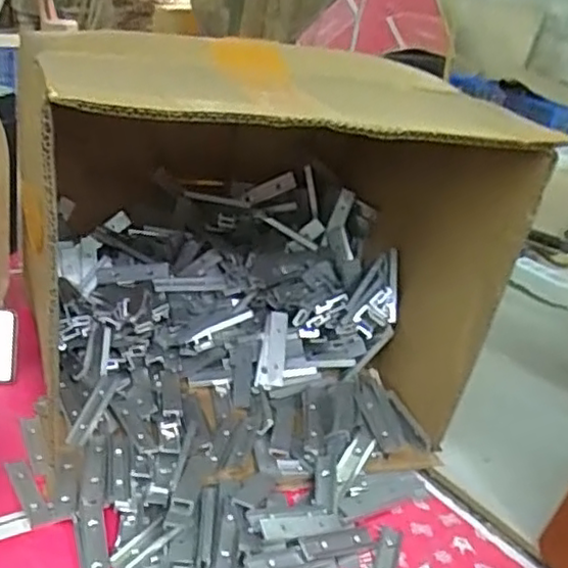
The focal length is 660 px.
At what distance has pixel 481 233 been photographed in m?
0.597

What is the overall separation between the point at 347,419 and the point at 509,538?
0.567 ft

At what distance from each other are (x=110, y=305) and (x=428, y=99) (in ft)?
1.143

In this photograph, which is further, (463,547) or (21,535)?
(463,547)

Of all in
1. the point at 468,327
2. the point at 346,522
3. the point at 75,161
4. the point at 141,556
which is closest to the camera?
the point at 141,556

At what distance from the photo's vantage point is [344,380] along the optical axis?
2.355 feet

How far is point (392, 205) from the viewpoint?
0.786 m

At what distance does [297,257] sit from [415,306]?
0.157 m

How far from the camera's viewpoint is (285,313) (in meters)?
0.724

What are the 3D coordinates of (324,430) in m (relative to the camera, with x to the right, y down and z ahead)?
(0.037, 0.141, 0.636)

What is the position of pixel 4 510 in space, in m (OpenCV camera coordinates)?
(-0.220, 0.177, 0.475)

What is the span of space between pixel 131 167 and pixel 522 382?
507 millimetres

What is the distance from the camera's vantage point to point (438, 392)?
25.09 inches

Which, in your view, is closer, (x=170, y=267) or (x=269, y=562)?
(x=269, y=562)

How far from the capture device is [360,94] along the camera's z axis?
25.10 inches

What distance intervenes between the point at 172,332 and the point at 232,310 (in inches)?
3.06

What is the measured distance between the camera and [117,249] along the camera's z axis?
75.1 centimetres

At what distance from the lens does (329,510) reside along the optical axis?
547 mm

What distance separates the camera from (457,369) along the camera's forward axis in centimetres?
62.3

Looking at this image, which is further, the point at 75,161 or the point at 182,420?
the point at 75,161

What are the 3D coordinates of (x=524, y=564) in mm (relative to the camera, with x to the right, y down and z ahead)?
(196, 233, 560)

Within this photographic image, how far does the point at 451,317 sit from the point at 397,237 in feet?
0.477

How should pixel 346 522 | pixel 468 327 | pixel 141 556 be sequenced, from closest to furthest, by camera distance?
pixel 141 556 → pixel 346 522 → pixel 468 327
